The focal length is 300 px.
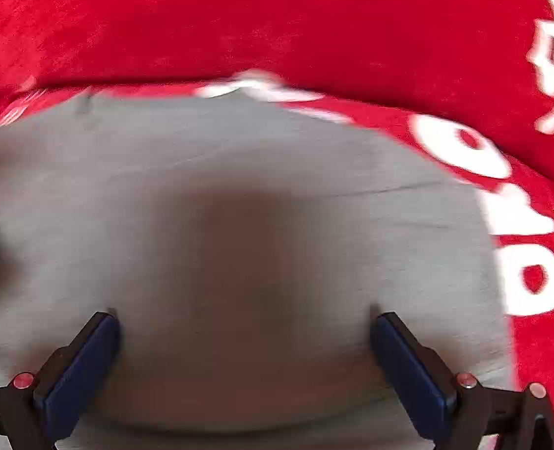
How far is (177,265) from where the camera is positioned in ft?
0.414

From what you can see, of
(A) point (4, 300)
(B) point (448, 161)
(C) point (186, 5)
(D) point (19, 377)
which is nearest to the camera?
(D) point (19, 377)

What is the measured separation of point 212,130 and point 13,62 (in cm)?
23.5

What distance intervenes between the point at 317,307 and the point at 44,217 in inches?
5.69

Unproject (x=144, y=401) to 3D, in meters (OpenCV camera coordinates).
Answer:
(-0.048, 0.067, 0.093)

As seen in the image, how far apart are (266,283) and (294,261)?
1.6cm

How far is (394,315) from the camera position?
11.0 cm

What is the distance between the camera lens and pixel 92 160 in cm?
15.8

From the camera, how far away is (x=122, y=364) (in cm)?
10.0

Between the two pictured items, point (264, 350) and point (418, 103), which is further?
point (418, 103)

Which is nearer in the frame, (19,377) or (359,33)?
(19,377)

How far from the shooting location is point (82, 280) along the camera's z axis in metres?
0.113

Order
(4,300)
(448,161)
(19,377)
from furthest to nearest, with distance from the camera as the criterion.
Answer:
(448,161), (4,300), (19,377)

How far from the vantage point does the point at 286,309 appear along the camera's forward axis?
12.2 centimetres

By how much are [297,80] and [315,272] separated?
0.163 meters

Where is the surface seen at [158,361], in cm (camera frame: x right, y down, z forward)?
(-4.5, 5.3, 10.3)

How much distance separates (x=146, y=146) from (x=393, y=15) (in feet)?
0.629

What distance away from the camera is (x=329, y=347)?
11.4cm

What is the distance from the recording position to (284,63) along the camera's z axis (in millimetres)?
209

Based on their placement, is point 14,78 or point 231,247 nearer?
point 231,247

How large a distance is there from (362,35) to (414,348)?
199 mm

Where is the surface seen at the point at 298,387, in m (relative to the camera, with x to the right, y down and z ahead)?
(0.009, 0.062, 0.104)

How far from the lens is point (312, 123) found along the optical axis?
0.646ft
